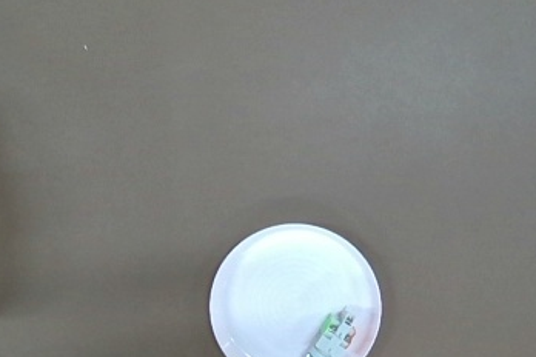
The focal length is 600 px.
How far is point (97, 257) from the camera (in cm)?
65.4
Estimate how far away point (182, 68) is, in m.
0.626
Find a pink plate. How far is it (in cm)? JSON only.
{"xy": [271, 297], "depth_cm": 64.8}
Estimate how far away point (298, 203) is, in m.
0.641
